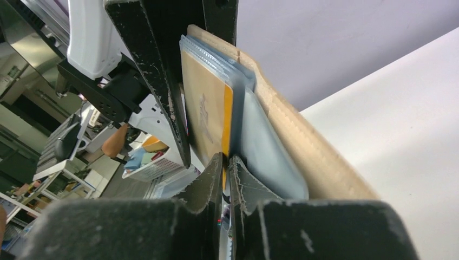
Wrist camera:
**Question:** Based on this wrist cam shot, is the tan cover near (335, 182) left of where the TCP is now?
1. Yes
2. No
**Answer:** 2

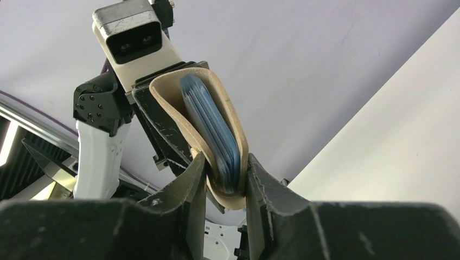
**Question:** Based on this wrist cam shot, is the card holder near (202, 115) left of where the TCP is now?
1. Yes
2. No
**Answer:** 1

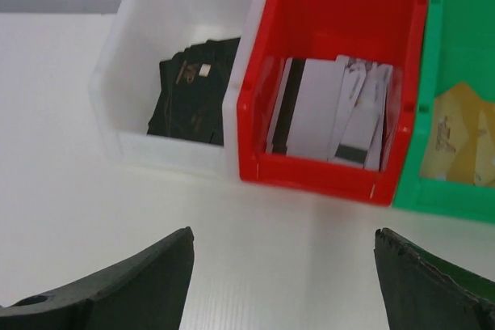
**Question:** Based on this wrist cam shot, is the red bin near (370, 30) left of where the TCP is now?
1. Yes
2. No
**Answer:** 2

